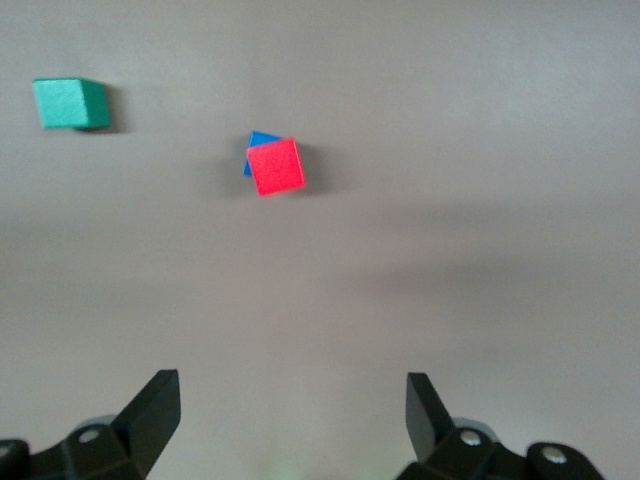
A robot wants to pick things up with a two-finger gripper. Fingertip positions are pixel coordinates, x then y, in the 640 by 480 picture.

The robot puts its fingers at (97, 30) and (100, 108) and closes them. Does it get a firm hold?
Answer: No

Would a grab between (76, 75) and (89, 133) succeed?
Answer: Yes

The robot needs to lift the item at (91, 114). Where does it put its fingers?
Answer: [[72, 67], [92, 141]]

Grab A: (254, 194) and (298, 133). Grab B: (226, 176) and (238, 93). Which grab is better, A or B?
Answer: A

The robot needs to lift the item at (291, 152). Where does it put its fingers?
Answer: [[245, 173], [310, 157]]

